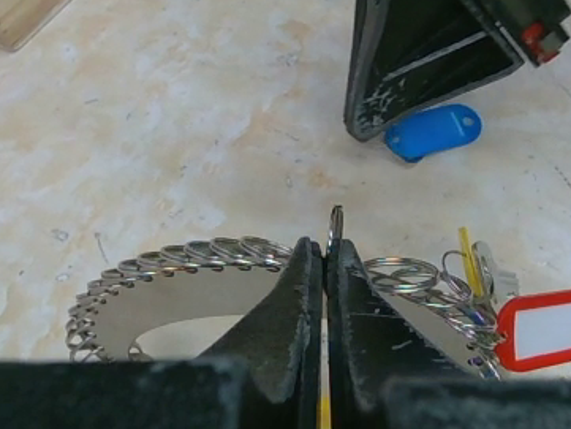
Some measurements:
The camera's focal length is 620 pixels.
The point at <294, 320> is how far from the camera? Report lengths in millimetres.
97 mm
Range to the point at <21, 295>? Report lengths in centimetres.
29.8 cm
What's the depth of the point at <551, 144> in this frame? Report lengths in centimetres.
28.2 cm
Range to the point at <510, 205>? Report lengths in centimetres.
26.9 cm
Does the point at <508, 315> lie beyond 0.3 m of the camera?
no
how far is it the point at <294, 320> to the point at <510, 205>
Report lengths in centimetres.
20.0 cm
